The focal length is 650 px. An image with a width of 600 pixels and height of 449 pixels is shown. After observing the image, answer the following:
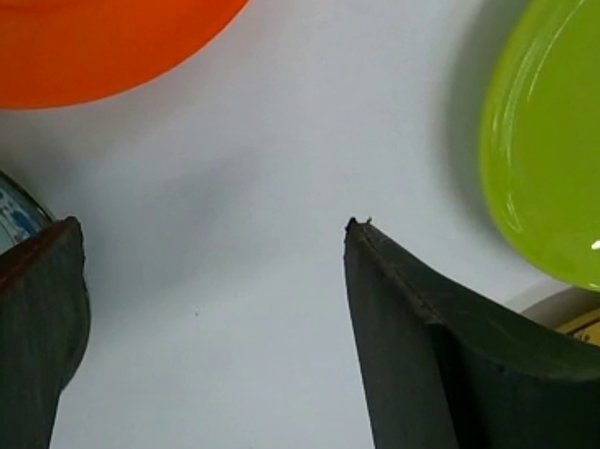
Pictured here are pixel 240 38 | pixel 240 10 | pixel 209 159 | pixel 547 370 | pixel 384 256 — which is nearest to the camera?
pixel 547 370

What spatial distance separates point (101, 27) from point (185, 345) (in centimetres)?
13.3

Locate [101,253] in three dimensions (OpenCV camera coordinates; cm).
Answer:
(-6.9, 1.0, 22.3)

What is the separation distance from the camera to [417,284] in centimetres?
10.6

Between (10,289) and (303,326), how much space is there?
16.4cm

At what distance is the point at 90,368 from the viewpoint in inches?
10.10

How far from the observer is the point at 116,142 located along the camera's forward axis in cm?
19.8

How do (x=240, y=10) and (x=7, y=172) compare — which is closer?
(x=240, y=10)

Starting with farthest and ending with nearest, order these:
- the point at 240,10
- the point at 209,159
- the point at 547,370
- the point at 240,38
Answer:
1. the point at 209,159
2. the point at 240,38
3. the point at 240,10
4. the point at 547,370

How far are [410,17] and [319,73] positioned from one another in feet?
0.101

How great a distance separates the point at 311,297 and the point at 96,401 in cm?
10.1

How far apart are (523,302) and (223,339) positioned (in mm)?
117

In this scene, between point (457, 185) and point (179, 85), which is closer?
point (179, 85)

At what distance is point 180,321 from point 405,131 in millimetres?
110

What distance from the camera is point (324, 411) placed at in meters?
0.289

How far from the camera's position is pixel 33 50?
16.8 centimetres

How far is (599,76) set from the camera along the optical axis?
0.664 ft

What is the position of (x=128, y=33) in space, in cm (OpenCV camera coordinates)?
(-4.6, -5.2, 16.8)

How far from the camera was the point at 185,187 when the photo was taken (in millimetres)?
212

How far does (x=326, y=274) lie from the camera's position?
0.242m

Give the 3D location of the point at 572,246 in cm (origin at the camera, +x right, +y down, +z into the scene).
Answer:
(9.4, 0.7, 23.6)

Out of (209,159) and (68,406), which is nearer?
(209,159)

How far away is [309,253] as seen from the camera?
0.771ft
